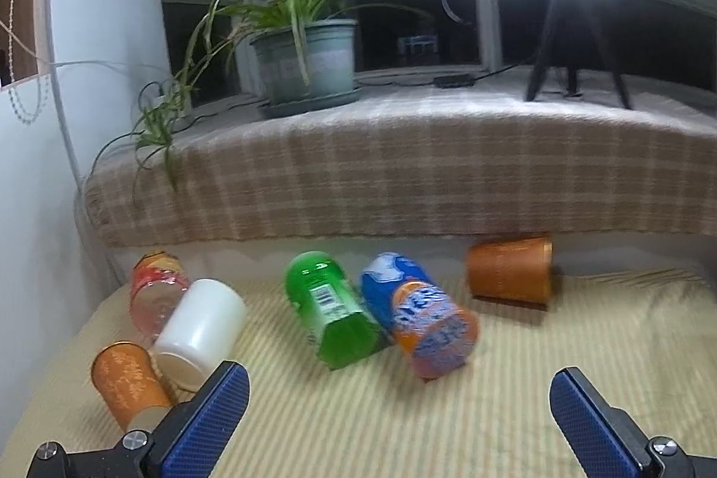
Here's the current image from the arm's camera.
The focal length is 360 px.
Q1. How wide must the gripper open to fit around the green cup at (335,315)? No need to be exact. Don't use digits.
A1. Six centimetres

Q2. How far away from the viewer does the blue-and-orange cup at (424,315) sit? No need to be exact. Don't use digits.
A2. Twenty-eight centimetres

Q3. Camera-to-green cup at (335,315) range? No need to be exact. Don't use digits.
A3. Thirty centimetres

